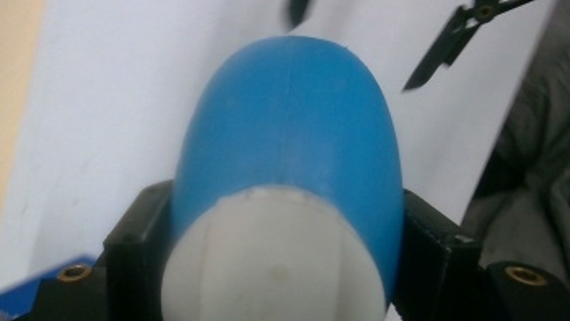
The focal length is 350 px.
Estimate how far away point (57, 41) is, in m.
0.40
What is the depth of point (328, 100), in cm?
8.0
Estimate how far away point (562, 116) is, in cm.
44.5
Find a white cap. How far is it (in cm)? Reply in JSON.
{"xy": [274, 305], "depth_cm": 5.8}
